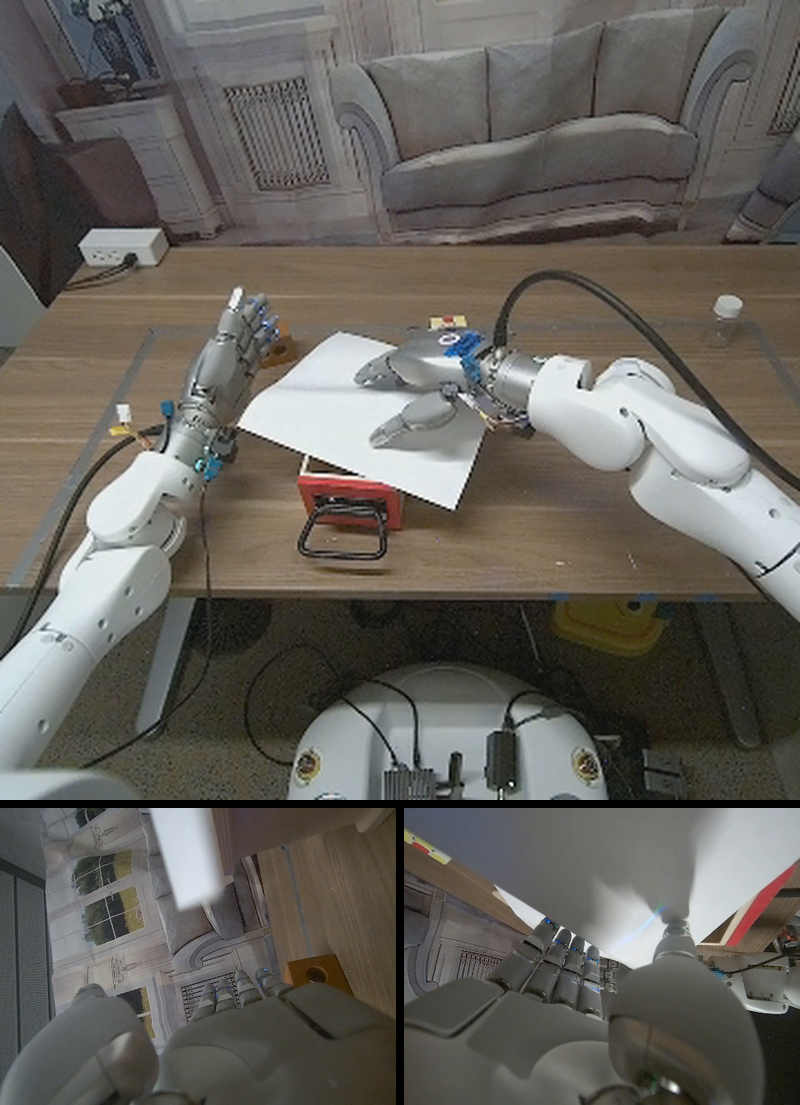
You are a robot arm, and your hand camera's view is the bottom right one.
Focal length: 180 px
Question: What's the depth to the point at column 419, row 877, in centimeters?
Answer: Measured from the camera, the point at column 419, row 877 is 45.3 centimeters away.

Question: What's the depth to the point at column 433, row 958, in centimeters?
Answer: Measured from the camera, the point at column 433, row 958 is 48.3 centimeters away.

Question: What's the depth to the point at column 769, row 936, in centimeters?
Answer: Measured from the camera, the point at column 769, row 936 is 36.4 centimeters away.

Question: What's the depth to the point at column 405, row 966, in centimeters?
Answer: Measured from the camera, the point at column 405, row 966 is 43.1 centimeters away.

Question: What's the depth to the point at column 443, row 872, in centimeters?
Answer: Measured from the camera, the point at column 443, row 872 is 40.0 centimeters away.

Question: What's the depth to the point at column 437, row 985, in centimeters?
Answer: Measured from the camera, the point at column 437, row 985 is 49.2 centimeters away.

